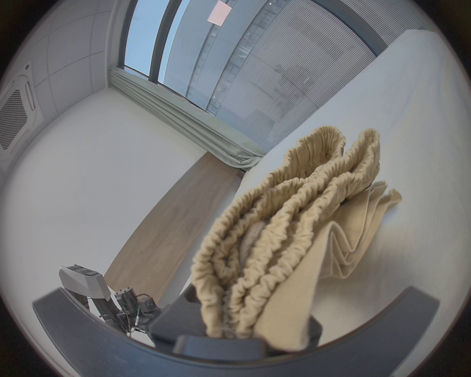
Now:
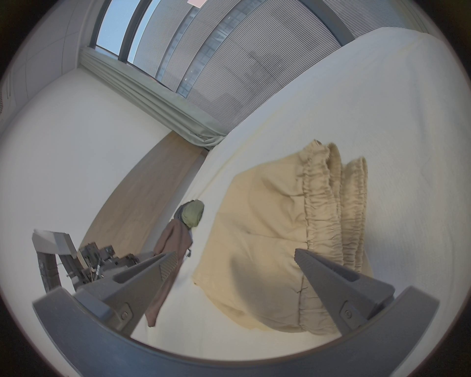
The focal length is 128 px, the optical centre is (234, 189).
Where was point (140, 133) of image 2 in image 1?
[174, 154]
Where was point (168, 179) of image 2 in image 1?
[204, 202]
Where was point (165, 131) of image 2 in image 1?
[201, 151]
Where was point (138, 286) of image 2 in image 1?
on the gripper
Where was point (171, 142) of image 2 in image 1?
[207, 164]
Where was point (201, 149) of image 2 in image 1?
[237, 170]
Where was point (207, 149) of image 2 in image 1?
[244, 170]
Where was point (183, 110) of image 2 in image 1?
[217, 131]
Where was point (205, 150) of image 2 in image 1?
[242, 172]
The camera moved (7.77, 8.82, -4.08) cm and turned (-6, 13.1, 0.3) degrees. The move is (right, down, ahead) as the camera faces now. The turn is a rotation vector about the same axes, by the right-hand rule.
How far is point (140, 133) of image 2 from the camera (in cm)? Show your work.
Same point in image 1: (174, 154)
Lens distortion: too large to triangulate
Depth ≈ 99.4 cm
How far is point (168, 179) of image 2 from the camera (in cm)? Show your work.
Same point in image 1: (204, 202)
Lens distortion: too large to triangulate
Depth ≈ 98.4 cm
